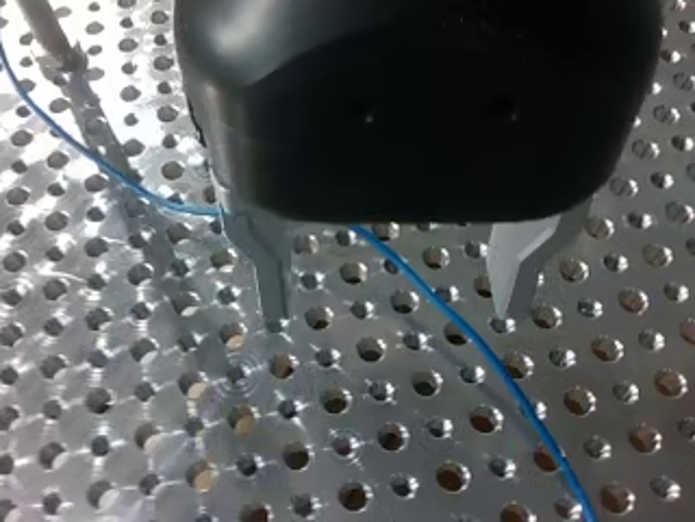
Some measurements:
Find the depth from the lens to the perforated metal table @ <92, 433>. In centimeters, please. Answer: approximately 20cm
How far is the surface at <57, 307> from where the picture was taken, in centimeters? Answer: approximately 22cm
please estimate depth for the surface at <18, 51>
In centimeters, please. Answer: approximately 28cm
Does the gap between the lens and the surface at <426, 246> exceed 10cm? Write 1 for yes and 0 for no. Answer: 1
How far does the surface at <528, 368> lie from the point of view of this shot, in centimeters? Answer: approximately 20cm
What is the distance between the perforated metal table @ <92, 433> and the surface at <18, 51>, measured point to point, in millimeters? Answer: approximately 176mm
